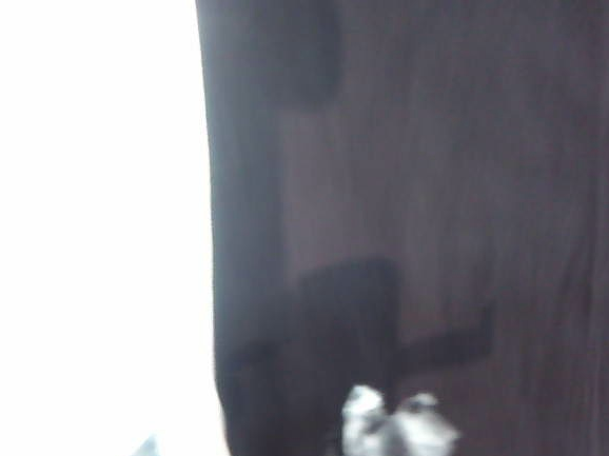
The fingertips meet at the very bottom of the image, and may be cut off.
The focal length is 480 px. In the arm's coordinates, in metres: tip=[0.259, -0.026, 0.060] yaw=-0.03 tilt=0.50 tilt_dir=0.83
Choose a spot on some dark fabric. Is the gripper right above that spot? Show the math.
Dark fabric: at (415, 171)
Where the gripper would land: (215, 380)
Gap right in the image ≈ 0.058 m
Gap up in the image ≈ 0.057 m
Image right, in the arm's axes = (cos(yaw), sin(yaw)) = (cos(-0.03), sin(-0.03)) = (1.000, -0.030)
Image up, in the arm's axes = (-sin(yaw), cos(yaw)) = (0.030, 1.000)
Move = gap right × image right + gap up × image up = 0.058 × (1.000, -0.030) + 0.057 × (0.030, 1.000) = (0.060, 0.055) m
New position = tip + move = (0.259, -0.026) + (0.060, 0.055) = (0.319, 0.029) m
Length of the move = √(0.060² + 0.055²) = 0.081 m
Lined up (within 0.02 m)? 0.081 ≥ 0.02, so no
